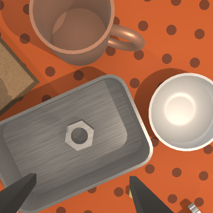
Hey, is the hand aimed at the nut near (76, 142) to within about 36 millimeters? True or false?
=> true
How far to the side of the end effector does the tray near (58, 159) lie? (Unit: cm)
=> 4.2 centimeters left
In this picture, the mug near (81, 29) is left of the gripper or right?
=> left
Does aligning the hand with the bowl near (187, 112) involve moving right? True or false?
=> true
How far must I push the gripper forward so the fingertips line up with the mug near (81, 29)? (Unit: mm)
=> 116 millimeters
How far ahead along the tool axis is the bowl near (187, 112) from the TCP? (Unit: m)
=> 0.121 meters
